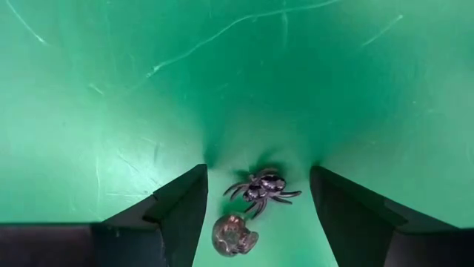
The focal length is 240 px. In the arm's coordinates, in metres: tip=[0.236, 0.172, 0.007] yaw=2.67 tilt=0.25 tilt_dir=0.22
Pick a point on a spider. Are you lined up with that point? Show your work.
Spider: at (261, 188)
Where the gripper would land: (262, 175)
Offset right in the image ≈ 0.000 m
Offset up in the image ≈ -0.003 m
Image right, in the arm's axes = (cos(yaw), sin(yaw)) = (cos(2.67), sin(2.67)) = (-0.891, 0.454)
Image up, in the arm's axes = (-sin(yaw), cos(yaw)) = (-0.454, -0.891)
Move = offset right × image right + offset up × image up = 0.000 × (-0.891, 0.454) + (-0.003) × (-0.454, -0.891) = (0.001, 0.003) m
Target = tip + move = (0.236, 0.172) + (0.001, 0.003) = (0.237, 0.175) m
Length of the move = √(0.001² + 0.003²) = 0.003 m
Lined up (within 0.02 m)? 0.003 < 0.02, so yes
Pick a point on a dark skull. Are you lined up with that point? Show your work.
Dark skull: at (235, 233)
Where the gripper would land: (262, 175)
Offset right in the image ≈ -0.009 m
Offset up in the image ≈ -0.024 m
Image right, in the arm's axes = (cos(yaw), sin(yaw)) = (cos(2.67), sin(2.67)) = (-0.891, 0.454)
Image up, in the arm's axes = (-sin(yaw), cos(yaw)) = (-0.454, -0.891)
Move = offset right × image right + offset up × image up = -0.009 × (-0.891, 0.454) + (-0.024) × (-0.454, -0.891) = (0.019, 0.017) m
Target = tip + move = (0.236, 0.172) + (0.019, 0.017) = (0.255, 0.189) m
Length of the move = √(0.019² + 0.017²) = 0.025 m
Lined up (within 0.02 m)? 0.025 ≥ 0.02, so no
